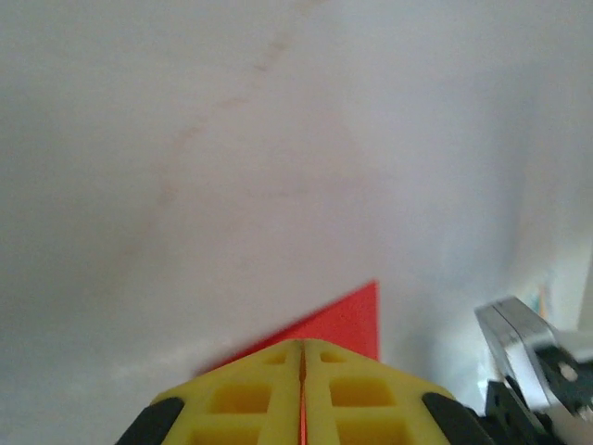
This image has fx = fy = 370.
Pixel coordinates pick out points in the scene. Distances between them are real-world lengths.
How far would I have to move to get from the spot at (475, 340) to the spot at (515, 114) in a straight line?
It comes to 16.9 cm.
If I drew a straight line from the spot at (372, 400) to the spot at (393, 320), how long would it be?
My estimate is 13.3 cm.
The spot at (321, 360) is how far from the camera?
Around 7.8 cm.
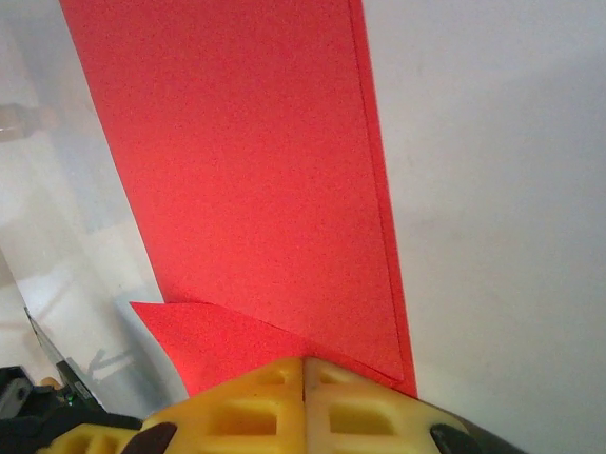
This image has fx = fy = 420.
How far would I have to move to get from the spot at (193, 111) to the spot at (194, 354) in a straight line?
It comes to 8.3 cm.
If I drew a straight line from the spot at (110, 397) to the spot at (56, 204), how long would it be?
My estimate is 19.5 cm.
The spot at (150, 321) is how far from the camera?
Around 15.1 cm.
